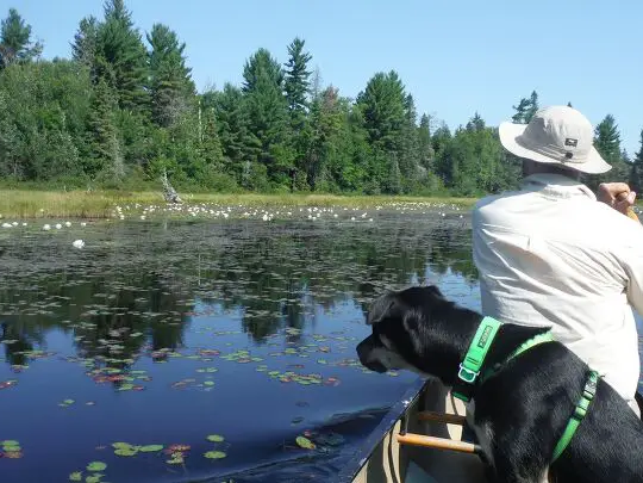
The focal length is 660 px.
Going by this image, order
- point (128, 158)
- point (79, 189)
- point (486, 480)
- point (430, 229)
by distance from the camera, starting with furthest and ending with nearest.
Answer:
1. point (128, 158)
2. point (79, 189)
3. point (430, 229)
4. point (486, 480)

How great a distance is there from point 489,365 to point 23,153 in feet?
149

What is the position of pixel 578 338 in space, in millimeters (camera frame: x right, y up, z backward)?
(1070, -402, -2699)

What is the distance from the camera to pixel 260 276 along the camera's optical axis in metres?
13.3

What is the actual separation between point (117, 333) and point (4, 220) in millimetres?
18042

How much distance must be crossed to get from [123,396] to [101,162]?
42915 mm

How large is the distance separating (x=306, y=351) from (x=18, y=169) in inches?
1603

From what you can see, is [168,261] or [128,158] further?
[128,158]

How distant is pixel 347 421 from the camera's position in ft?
19.2

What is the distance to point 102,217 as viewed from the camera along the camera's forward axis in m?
27.9

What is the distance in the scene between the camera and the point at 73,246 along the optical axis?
16.9 metres

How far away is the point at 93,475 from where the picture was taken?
4673mm

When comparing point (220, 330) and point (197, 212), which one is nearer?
point (220, 330)

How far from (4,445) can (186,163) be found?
155 ft

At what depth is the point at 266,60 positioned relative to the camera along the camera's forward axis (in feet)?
213

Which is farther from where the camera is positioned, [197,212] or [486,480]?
[197,212]

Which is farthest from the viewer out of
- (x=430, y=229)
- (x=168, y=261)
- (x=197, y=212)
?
(x=197, y=212)

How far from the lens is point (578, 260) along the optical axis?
2.58 meters

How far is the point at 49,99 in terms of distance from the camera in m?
52.6

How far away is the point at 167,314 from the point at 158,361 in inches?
93.6

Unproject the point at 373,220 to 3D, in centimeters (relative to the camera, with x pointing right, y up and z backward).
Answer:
(263, 109, -3315)

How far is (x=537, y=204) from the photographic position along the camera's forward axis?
2.69 metres

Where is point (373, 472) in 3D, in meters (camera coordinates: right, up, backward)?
(0.25, -1.12, -3.17)
